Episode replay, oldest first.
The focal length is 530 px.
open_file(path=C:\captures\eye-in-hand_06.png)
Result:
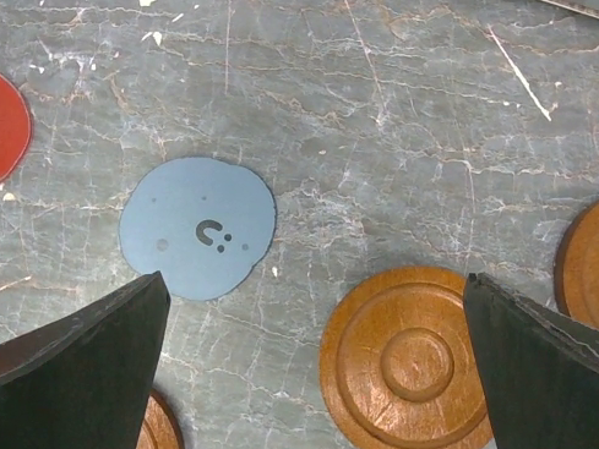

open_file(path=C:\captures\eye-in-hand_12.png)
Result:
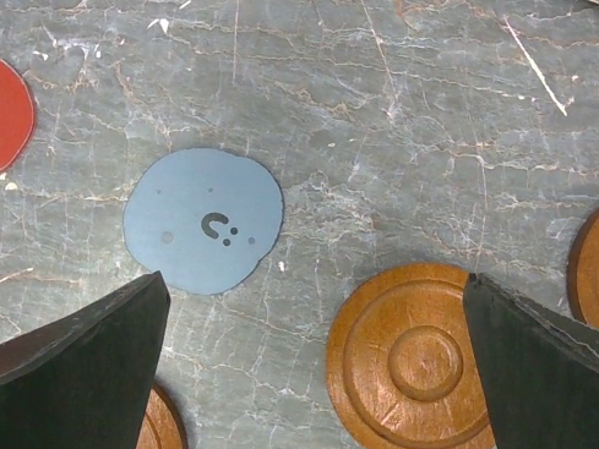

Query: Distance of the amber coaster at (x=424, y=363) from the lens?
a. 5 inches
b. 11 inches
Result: b
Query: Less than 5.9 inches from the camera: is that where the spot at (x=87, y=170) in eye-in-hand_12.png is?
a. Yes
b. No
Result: b
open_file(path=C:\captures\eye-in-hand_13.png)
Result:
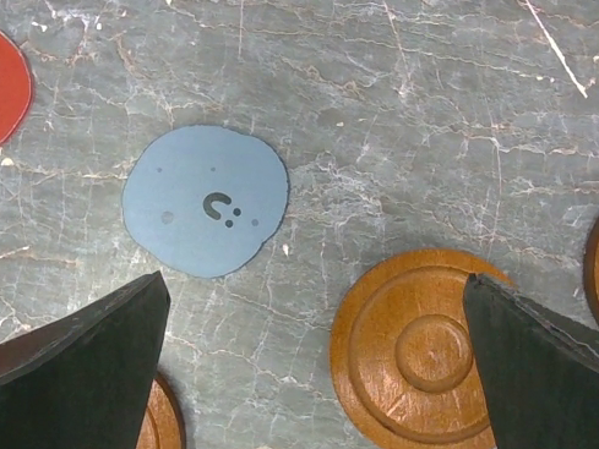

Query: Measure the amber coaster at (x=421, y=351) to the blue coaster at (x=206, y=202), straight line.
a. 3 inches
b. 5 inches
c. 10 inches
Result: b
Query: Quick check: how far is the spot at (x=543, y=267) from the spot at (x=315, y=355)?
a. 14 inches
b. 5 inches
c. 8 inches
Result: b
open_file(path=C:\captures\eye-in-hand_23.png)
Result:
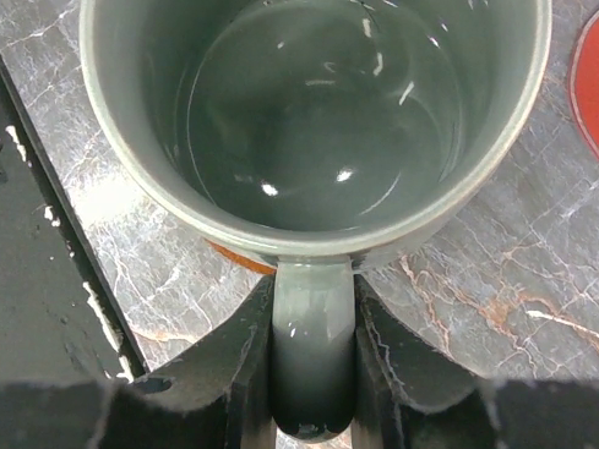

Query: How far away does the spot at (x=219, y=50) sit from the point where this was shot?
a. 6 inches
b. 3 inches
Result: a
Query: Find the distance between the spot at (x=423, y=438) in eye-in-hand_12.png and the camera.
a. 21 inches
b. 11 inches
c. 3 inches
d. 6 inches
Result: b
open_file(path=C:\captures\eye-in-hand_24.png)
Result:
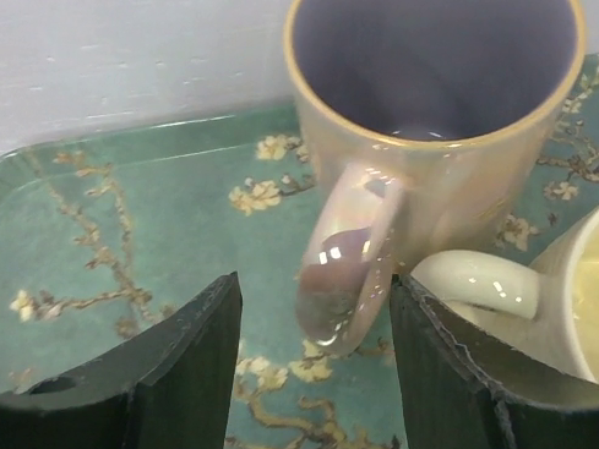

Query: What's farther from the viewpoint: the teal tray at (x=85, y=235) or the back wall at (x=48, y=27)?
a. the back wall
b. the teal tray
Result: b
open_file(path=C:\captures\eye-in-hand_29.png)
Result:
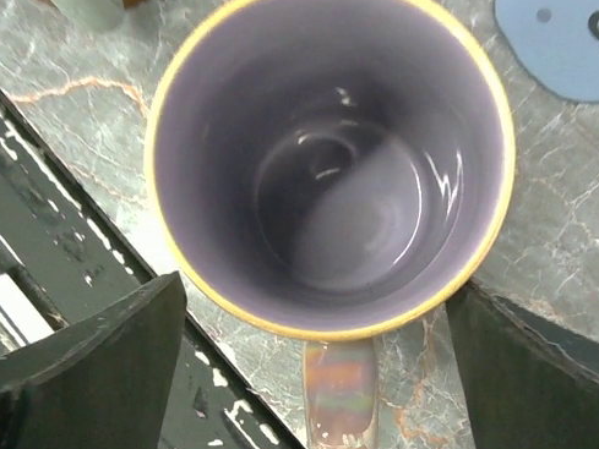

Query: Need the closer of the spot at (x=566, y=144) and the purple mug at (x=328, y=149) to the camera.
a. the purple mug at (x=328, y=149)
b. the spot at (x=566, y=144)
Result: a
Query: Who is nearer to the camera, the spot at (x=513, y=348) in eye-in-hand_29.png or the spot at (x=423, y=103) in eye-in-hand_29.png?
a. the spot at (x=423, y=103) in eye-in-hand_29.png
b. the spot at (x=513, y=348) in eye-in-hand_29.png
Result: b
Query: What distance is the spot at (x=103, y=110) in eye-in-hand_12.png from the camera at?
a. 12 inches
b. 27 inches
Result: a
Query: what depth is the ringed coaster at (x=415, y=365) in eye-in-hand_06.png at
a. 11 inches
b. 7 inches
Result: a
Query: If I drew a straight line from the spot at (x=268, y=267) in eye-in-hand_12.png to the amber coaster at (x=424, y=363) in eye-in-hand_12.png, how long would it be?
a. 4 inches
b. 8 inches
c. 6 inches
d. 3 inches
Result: a
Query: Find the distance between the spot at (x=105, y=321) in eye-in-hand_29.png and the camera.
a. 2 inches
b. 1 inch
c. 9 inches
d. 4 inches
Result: d
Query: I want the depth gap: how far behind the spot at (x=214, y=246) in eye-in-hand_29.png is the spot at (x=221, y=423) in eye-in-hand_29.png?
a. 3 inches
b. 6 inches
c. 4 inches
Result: c
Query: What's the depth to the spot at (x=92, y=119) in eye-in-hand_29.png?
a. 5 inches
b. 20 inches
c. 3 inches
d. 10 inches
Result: d
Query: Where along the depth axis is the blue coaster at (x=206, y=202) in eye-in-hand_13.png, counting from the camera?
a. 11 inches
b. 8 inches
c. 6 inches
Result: a
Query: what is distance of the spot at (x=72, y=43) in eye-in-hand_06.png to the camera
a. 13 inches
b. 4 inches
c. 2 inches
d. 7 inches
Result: a
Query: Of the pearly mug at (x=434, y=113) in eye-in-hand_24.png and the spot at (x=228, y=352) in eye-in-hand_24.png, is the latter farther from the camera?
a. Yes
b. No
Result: b
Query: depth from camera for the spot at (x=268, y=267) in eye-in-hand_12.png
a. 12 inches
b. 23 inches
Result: a
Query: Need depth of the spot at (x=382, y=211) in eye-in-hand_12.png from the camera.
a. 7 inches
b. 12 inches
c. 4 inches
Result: b
